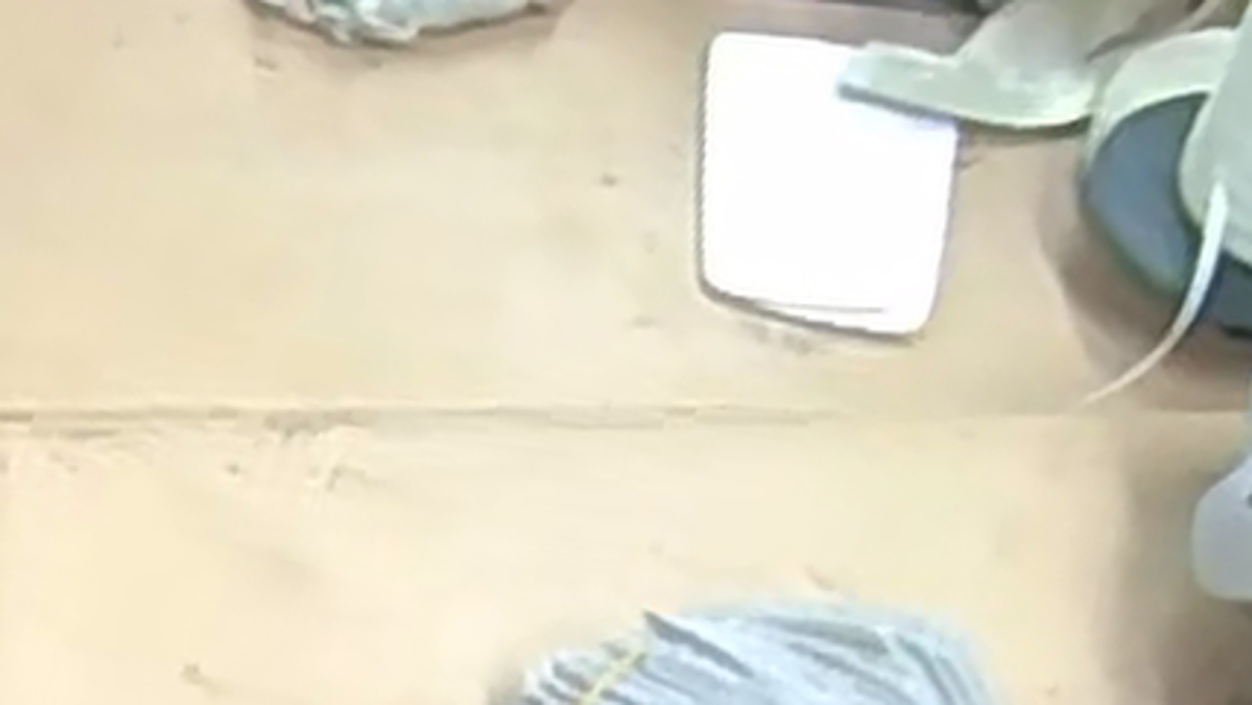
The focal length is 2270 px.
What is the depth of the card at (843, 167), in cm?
61.2
